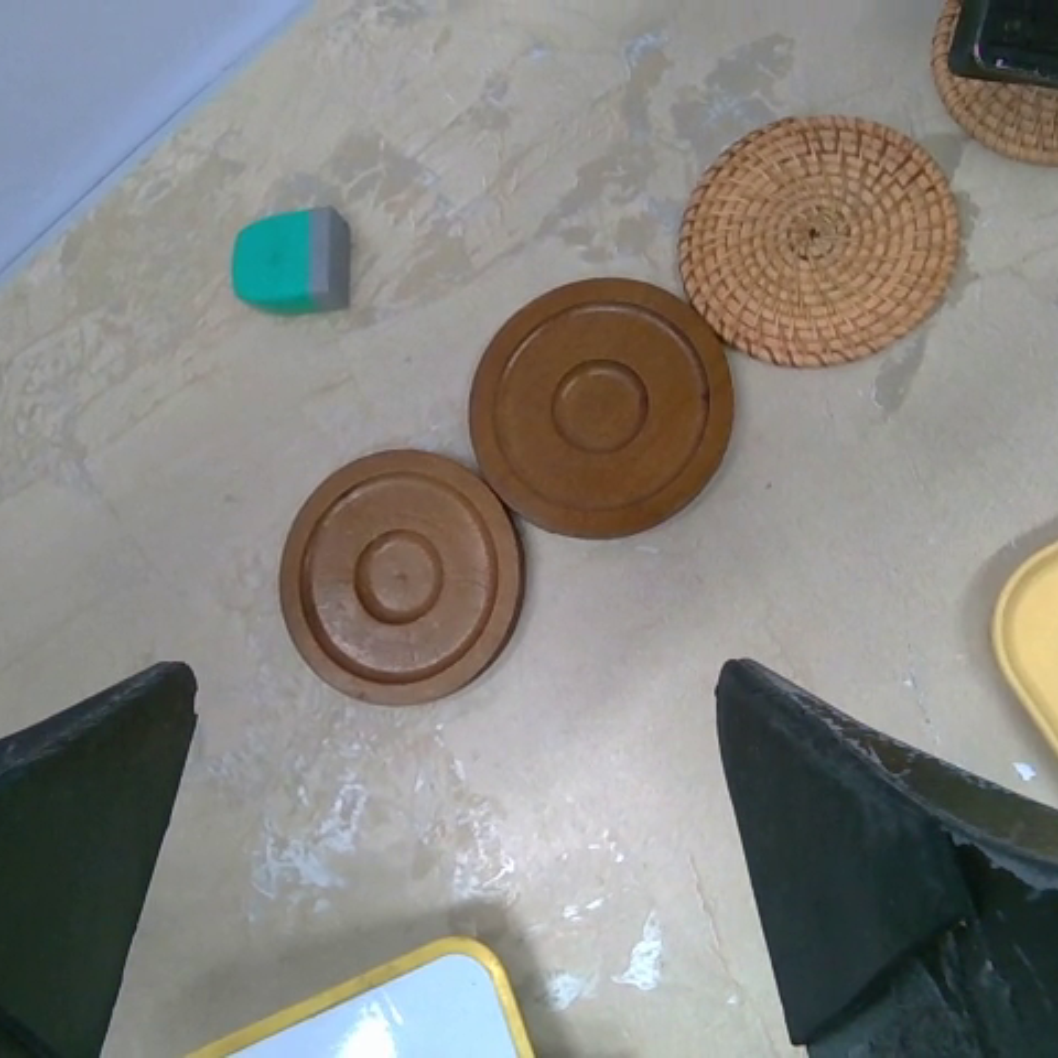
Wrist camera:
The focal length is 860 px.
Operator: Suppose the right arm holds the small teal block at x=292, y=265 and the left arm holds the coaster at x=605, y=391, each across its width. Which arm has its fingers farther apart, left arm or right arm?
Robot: left arm
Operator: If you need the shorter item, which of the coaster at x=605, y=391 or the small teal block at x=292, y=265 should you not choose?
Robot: the coaster
